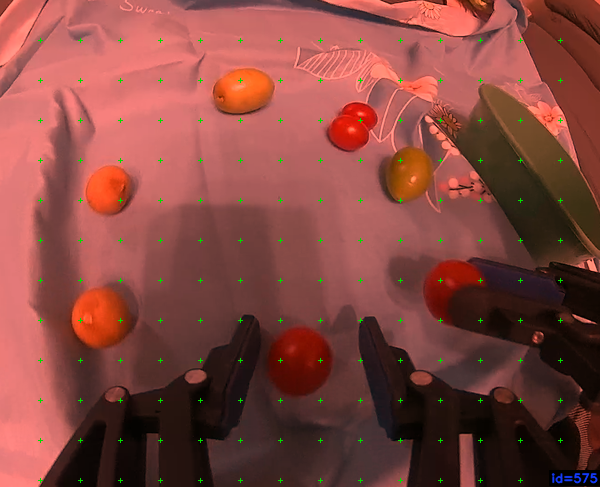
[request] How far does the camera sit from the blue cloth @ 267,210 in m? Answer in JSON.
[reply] {"value_m": 0.159}
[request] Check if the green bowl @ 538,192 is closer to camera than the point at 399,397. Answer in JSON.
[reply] {"value": false}
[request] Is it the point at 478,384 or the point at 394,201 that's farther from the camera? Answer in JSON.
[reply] {"value": "point at 394,201"}
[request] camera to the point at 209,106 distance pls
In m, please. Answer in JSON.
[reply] {"value_m": 0.188}
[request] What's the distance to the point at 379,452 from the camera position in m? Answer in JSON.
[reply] {"value_m": 0.093}
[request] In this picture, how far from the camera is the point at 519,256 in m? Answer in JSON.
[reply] {"value_m": 0.157}
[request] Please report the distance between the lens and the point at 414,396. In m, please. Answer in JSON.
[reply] {"value_m": 0.067}
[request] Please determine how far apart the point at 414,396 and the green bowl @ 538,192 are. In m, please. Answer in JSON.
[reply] {"value_m": 0.171}
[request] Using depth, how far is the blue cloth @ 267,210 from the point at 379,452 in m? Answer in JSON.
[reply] {"value_m": 0.137}
